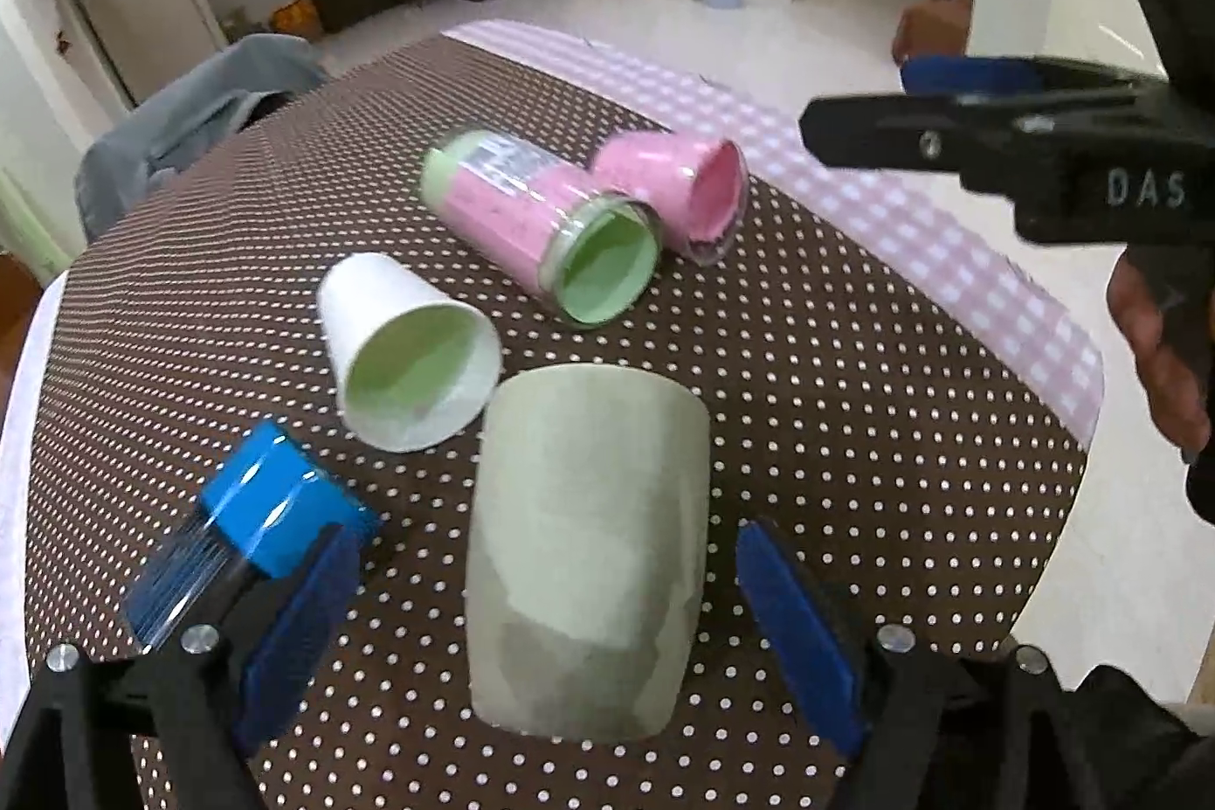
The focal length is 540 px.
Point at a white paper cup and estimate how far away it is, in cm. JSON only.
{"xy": [404, 353], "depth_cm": 22.7}
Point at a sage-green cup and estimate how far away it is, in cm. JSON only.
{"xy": [588, 558], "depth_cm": 13.0}
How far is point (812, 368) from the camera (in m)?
0.230
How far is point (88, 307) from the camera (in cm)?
43.0
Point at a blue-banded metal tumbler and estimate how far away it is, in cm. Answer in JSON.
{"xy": [256, 519], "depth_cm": 17.0}
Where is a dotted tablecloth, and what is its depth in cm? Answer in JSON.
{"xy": [845, 410], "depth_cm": 21.6}
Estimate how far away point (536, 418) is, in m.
0.149
